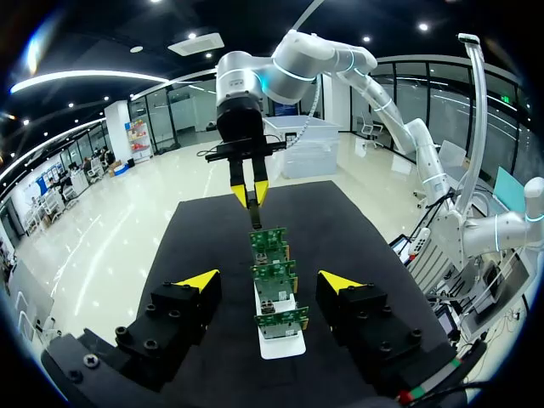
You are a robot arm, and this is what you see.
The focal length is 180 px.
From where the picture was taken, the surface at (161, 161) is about 4.338m away.
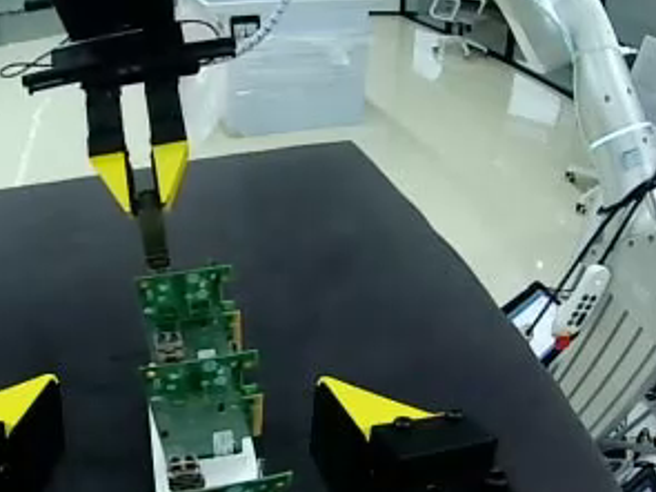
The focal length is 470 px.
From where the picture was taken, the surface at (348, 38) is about 2.452m away.
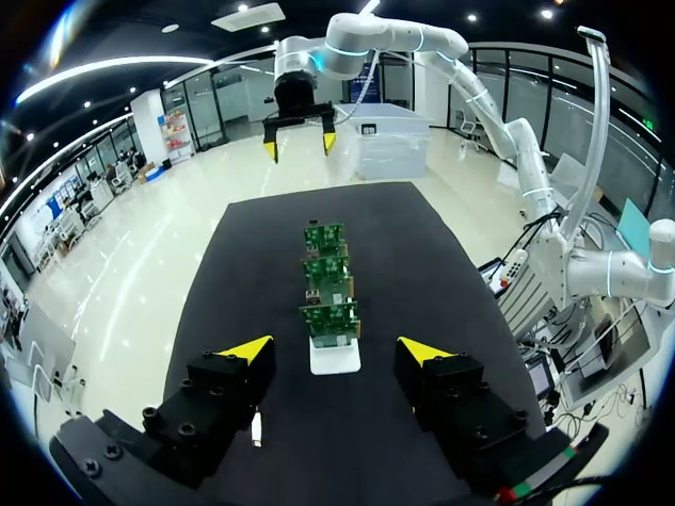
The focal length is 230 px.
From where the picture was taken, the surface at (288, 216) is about 0.660m away.
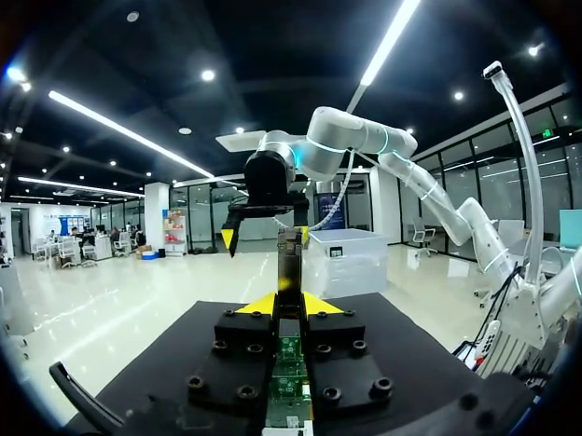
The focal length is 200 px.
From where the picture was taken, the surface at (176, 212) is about 5.599m away.
